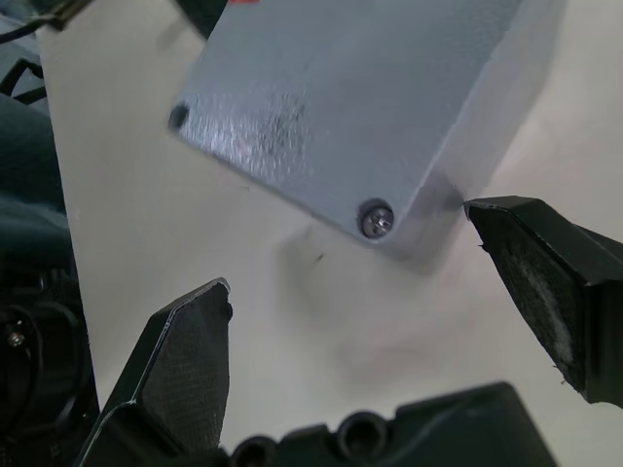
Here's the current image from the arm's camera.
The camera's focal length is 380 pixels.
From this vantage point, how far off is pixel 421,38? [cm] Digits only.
8.0
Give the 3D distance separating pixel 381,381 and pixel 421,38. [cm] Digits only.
9.4
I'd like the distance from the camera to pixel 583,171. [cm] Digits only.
11.5
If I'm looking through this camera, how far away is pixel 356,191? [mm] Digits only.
77
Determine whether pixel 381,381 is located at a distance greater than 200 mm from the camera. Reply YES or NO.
NO.
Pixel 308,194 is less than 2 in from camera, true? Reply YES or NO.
NO.
